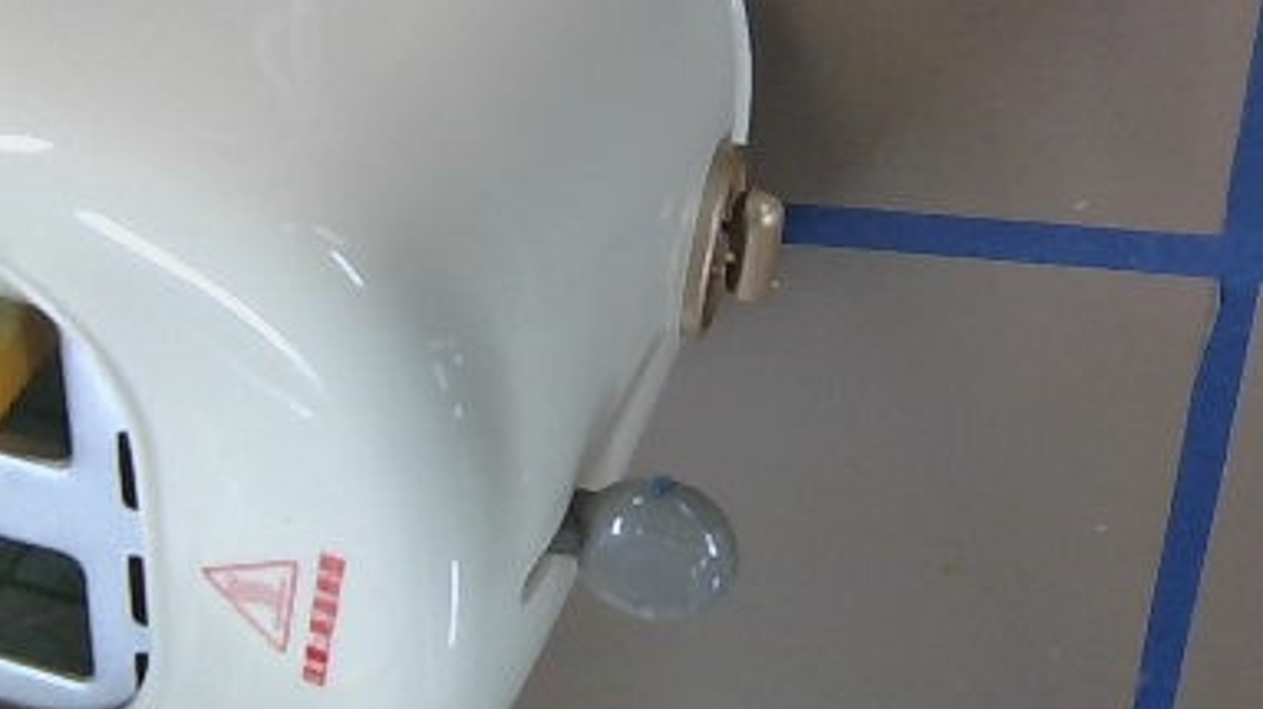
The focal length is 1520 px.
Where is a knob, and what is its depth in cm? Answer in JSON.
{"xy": [651, 545], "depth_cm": 22.0}
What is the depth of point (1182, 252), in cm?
32.4
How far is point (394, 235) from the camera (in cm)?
19.0
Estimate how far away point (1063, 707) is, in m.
0.398
